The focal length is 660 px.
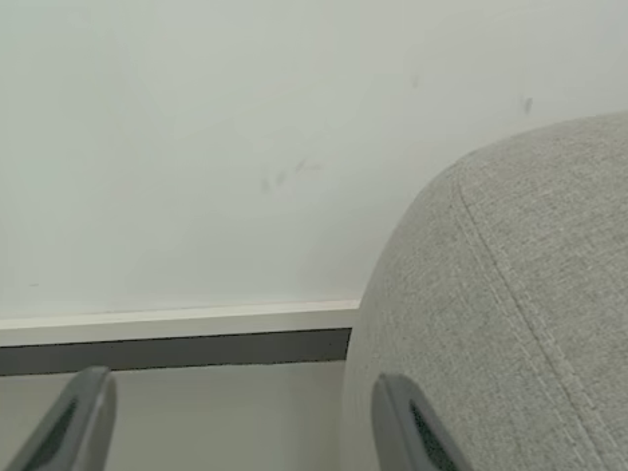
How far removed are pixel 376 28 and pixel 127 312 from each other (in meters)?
0.33

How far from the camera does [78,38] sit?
0.49 metres

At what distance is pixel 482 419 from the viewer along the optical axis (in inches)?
7.66

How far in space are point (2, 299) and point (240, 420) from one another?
25.4cm

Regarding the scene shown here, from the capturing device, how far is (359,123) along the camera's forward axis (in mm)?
541

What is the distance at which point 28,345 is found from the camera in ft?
2.02

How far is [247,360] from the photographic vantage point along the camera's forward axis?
2.113 feet

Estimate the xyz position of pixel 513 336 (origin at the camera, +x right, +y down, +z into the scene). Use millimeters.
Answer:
(61, 31, 205)

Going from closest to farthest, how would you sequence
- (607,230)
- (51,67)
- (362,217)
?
(607,230), (51,67), (362,217)

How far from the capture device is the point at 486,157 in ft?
1.00

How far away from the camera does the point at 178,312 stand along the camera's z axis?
61.3cm

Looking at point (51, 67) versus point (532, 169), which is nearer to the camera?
point (532, 169)

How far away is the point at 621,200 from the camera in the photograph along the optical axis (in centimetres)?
23.2

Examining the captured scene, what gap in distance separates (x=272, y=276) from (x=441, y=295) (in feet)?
1.22

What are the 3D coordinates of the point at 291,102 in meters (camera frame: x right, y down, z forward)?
(-0.019, -0.101, 0.529)

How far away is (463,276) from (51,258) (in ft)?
1.45

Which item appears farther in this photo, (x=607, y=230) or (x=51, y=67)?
(x=51, y=67)

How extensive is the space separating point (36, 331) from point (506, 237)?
1.639 feet

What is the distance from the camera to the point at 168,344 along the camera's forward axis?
0.63 meters

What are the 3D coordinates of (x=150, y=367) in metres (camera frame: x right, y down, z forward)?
(-0.166, 0.132, 0.639)

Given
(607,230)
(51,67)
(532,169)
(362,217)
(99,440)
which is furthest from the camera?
(362,217)

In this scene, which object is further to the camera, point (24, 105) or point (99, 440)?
point (24, 105)

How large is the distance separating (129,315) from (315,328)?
7.05 inches
